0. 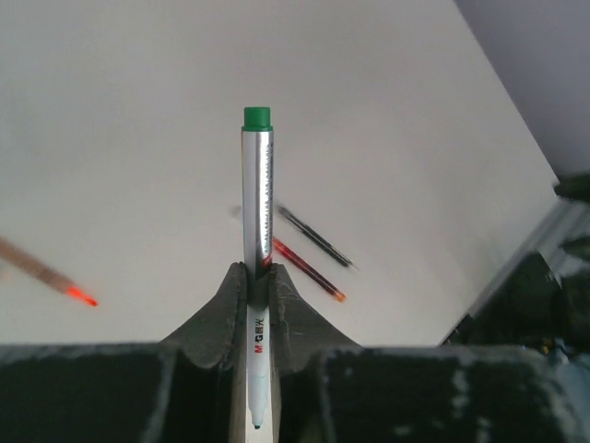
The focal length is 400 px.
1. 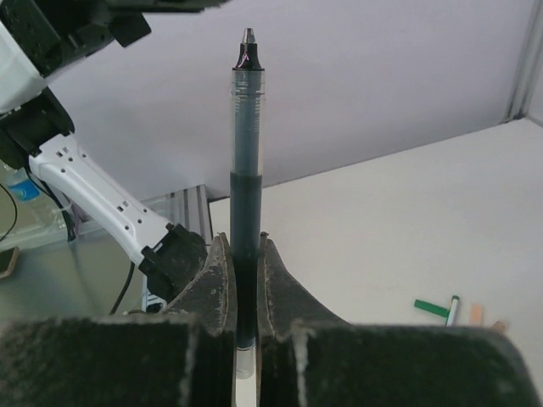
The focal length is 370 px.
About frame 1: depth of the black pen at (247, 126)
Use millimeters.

101

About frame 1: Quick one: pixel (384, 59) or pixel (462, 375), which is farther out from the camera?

pixel (384, 59)

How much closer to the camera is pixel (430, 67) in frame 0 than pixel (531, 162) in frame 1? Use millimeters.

140

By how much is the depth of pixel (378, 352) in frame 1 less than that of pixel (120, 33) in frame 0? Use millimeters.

337

